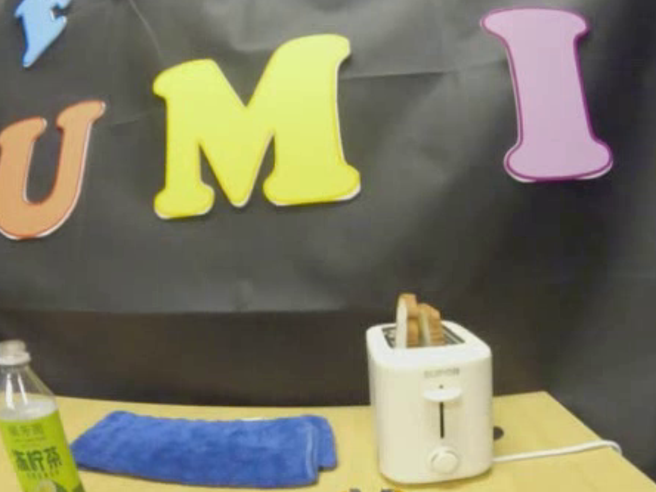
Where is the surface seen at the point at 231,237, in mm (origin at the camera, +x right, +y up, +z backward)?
(-143, 18, -717)

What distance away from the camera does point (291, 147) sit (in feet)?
2.284

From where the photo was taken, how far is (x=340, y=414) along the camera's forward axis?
0.647 metres

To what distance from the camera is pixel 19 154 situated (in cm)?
86.0

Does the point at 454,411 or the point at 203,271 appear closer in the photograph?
the point at 454,411

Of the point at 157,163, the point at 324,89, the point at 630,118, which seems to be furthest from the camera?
the point at 157,163

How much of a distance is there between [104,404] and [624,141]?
935mm

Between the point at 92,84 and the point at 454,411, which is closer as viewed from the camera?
the point at 454,411

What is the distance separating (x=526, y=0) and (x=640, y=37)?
0.557 feet

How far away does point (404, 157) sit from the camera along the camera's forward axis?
64.0cm

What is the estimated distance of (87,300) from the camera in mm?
774

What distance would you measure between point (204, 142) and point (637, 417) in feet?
2.563

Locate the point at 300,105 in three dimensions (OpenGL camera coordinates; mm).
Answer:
(-42, 237, -695)

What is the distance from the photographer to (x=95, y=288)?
0.772 m

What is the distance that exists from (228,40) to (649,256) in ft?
2.391

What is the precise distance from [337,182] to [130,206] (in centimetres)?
35.8

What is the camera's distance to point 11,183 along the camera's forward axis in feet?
2.808

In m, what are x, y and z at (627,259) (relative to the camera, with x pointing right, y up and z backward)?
(0.375, -0.006, -0.533)

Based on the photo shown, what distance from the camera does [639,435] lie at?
0.512 metres

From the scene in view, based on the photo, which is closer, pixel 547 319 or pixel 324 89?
pixel 547 319

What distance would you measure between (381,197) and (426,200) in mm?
60

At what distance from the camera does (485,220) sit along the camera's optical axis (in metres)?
0.605

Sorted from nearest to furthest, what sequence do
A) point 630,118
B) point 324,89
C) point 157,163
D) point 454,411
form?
point 454,411
point 630,118
point 324,89
point 157,163
